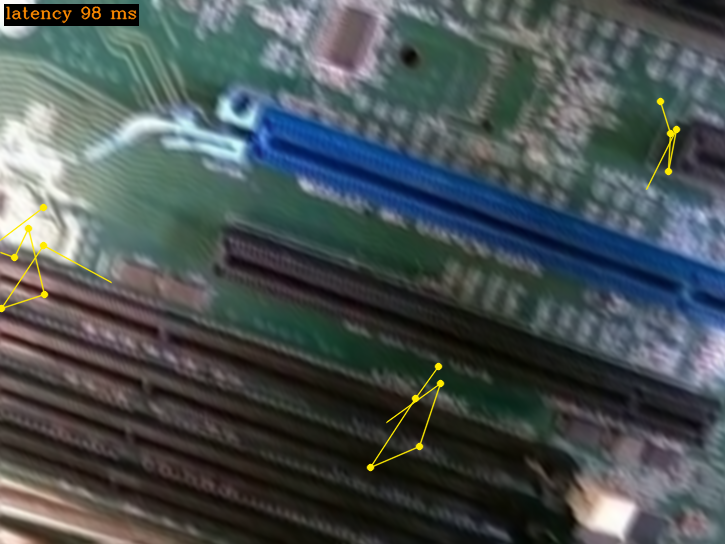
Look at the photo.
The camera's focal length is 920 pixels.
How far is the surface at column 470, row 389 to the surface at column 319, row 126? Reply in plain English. Measured point to point, the surface at column 470, row 389 and the surface at column 319, row 126 are 2.1 inches apart.
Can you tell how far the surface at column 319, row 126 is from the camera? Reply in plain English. The range from the camera to the surface at column 319, row 126 is 6.0 inches.
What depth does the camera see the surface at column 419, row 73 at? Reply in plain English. The surface at column 419, row 73 lies at roughly 6.2 inches from the camera.
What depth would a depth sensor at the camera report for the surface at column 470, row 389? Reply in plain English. The surface at column 470, row 389 lies at roughly 6.6 inches from the camera.
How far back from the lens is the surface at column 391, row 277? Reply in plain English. The depth of the surface at column 391, row 277 is 6.5 inches.
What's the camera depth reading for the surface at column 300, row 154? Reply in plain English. From where the picture was taken, the surface at column 300, row 154 is about 5.9 inches away.
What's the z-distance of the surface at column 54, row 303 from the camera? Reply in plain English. The camera is separated from the surface at column 54, row 303 by 6.2 inches.
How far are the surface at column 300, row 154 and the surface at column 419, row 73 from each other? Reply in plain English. Taking depth into account, the surface at column 300, row 154 and the surface at column 419, row 73 are 1.0 inches apart.
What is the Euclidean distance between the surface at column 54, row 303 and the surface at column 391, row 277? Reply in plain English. The distance of the surface at column 54, row 303 from the surface at column 391, row 277 is about 2.4 inches.
